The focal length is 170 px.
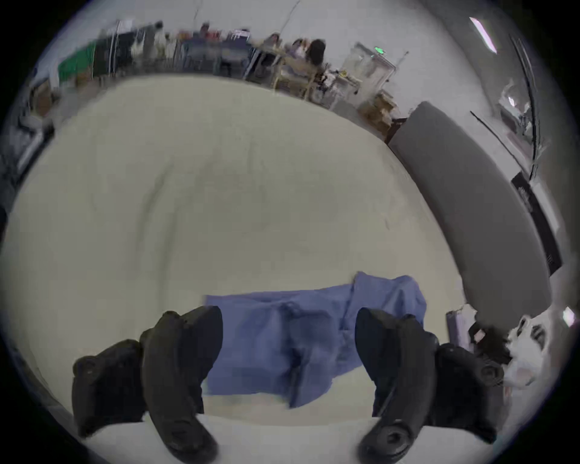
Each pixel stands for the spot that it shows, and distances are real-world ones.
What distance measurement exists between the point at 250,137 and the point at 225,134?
0.073 meters

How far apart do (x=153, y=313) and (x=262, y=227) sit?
0.236m

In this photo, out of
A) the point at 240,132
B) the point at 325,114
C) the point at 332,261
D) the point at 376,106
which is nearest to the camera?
the point at 332,261

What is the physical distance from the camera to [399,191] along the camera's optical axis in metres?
0.673

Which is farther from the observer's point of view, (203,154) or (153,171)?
(203,154)

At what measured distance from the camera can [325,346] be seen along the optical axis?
0.218 metres

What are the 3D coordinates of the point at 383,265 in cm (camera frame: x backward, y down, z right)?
(-38.8, 8.3, 23.5)

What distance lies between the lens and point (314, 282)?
0.980 ft

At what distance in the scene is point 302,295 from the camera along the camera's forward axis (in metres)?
0.269

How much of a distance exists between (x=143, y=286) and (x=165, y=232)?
3.82 inches

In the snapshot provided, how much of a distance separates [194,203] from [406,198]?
826 mm

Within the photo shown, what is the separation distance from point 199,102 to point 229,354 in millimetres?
777

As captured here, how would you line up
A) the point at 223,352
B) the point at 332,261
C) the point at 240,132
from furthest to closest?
the point at 240,132
the point at 332,261
the point at 223,352

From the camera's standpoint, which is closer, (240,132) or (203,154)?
(203,154)

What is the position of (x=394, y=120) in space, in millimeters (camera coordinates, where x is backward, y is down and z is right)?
(-3081, -2741, 2530)

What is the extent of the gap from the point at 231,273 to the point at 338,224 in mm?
267

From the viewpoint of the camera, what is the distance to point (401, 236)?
0.489m

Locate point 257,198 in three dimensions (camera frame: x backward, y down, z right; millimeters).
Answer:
(-345, -70, -68)

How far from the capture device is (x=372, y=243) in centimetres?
41.2

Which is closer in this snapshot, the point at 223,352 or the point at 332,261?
the point at 223,352

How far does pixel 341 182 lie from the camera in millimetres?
502

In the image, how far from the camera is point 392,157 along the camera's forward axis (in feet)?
3.161

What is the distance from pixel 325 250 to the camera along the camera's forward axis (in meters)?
0.343
